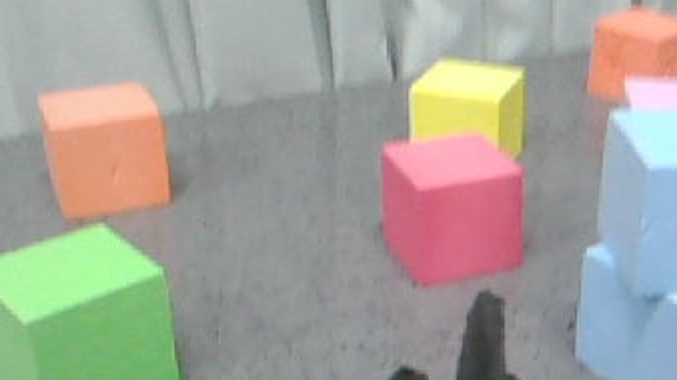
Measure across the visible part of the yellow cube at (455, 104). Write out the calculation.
Actual size ≈ 7.7 cm
Edge pixels: (412, 99), (523, 112)
Apparent size = √((523 − 412)² + (112 − 99)²) = 112 px
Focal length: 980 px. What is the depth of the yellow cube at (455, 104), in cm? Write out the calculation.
Depth = focal length × actual size ÷ apparent size = 980 × 7.7 ÷ 112 = 67.4 cm
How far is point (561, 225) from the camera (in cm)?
60.2
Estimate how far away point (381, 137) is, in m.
0.724
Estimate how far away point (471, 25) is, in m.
0.860
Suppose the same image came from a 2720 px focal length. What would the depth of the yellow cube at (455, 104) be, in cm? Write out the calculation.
Depth = focal length × actual size ÷ apparent size = 2720 × 7.7 ÷ 112 = 187.0 cm
